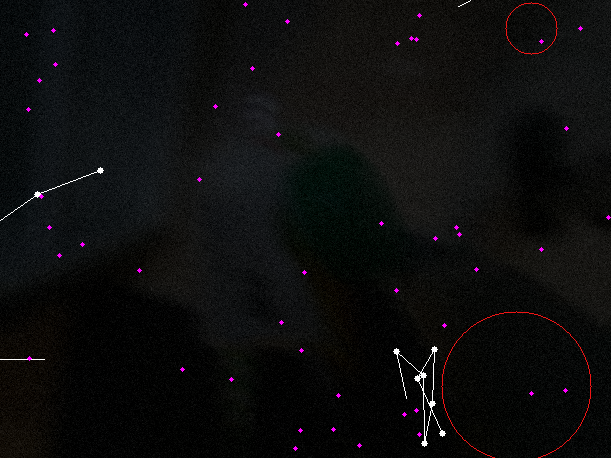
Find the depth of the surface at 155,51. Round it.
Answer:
Around 21 in
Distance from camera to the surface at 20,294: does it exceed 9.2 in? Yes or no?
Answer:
Yes
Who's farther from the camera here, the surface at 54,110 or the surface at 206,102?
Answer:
The surface at 206,102
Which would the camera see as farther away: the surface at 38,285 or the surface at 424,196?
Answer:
The surface at 424,196
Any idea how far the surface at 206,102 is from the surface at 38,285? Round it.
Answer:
Around 14 in
